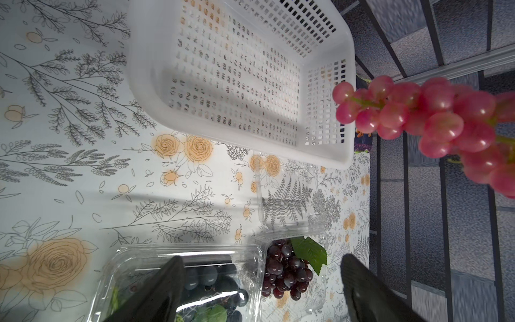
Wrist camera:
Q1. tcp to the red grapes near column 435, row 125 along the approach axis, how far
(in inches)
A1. 2.0in

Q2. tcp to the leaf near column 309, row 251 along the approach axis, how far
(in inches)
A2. 6.2in

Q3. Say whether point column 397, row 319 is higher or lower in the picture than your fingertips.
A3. Lower

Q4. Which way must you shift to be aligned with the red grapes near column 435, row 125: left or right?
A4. Right

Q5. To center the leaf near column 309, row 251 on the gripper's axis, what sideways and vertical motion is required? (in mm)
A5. Right by 88mm, then down by 195mm

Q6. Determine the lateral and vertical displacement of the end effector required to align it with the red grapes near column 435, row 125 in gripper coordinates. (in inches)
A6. Right by 4.4in, then up by 2.1in

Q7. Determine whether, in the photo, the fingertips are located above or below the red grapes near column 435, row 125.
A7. Below

